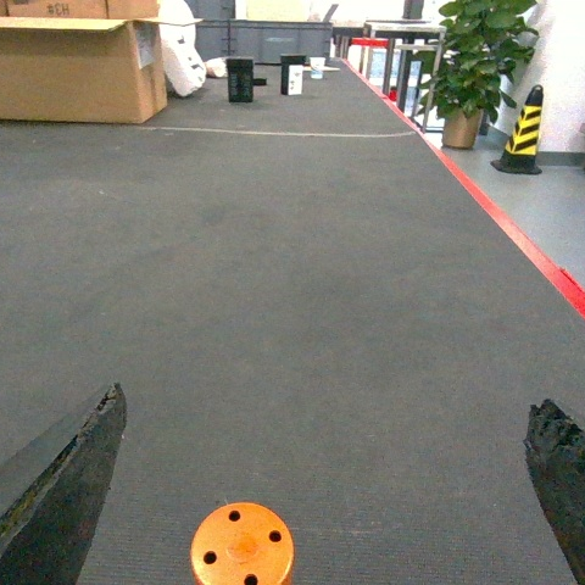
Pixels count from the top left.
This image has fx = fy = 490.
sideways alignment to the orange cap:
17 millimeters to the left.
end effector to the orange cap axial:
58 millimeters.
